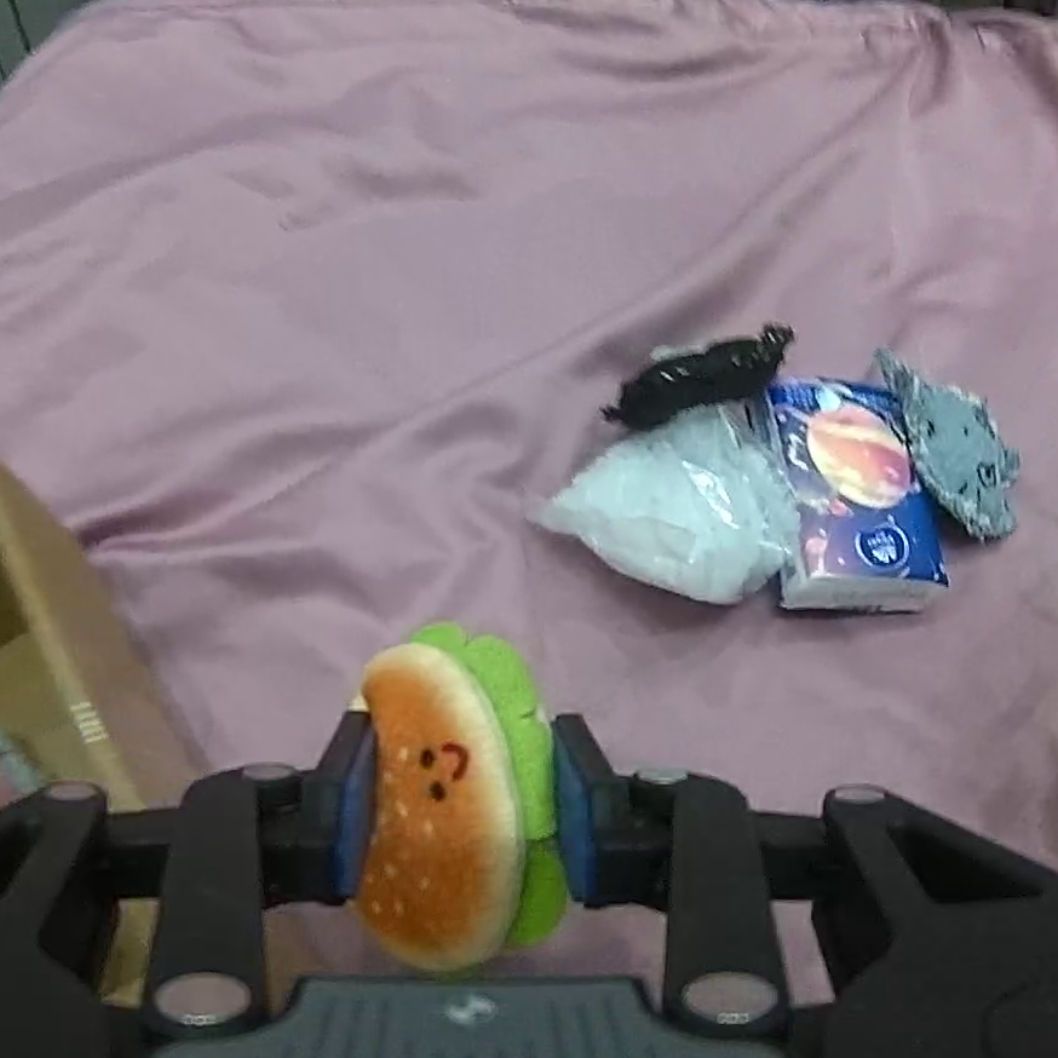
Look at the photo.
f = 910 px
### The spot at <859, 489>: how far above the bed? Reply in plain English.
Its height is 25 mm.

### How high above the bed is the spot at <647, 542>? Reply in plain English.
Its height is 30 mm.

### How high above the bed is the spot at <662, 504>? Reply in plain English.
It's 32 mm up.

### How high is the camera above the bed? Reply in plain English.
The camera is at 252 mm.

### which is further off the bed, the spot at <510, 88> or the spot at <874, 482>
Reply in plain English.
It's the spot at <874, 482>.

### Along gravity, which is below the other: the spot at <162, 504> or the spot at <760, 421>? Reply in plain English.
It's the spot at <162, 504>.

